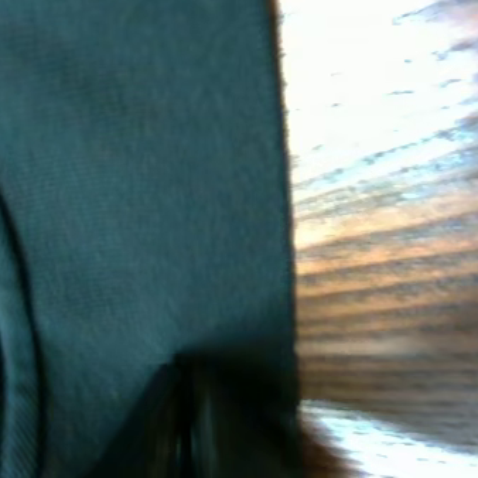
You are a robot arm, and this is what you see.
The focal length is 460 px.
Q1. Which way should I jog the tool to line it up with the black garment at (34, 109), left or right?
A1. left

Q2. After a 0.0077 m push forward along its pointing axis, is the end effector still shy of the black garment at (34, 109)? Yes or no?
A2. yes

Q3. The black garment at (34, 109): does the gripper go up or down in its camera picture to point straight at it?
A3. up

